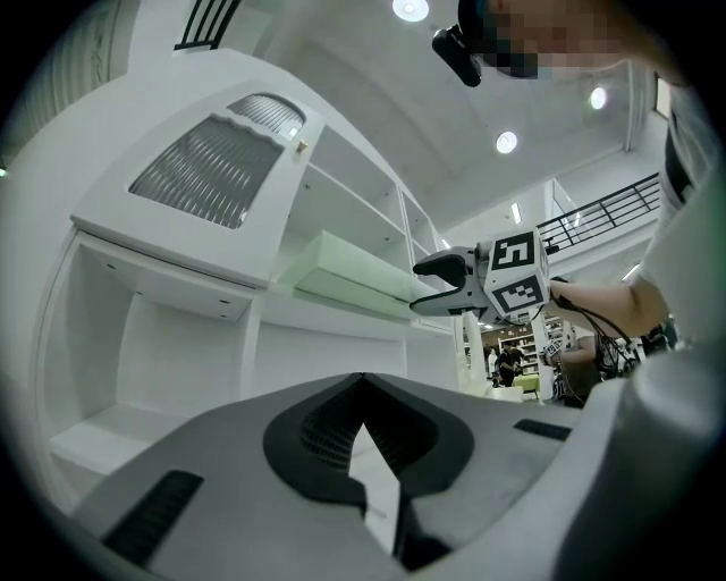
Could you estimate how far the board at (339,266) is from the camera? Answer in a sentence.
The camera sees the board at (339,266) at a depth of 0.21 meters.
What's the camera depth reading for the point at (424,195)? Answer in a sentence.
From where the picture was taken, the point at (424,195) is about 4.79 meters away.
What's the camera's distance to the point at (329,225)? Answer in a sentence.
The estimated depth of the point at (329,225) from the camera is 0.52 meters.
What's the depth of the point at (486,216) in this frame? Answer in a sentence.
Measured from the camera, the point at (486,216) is 5.05 meters away.
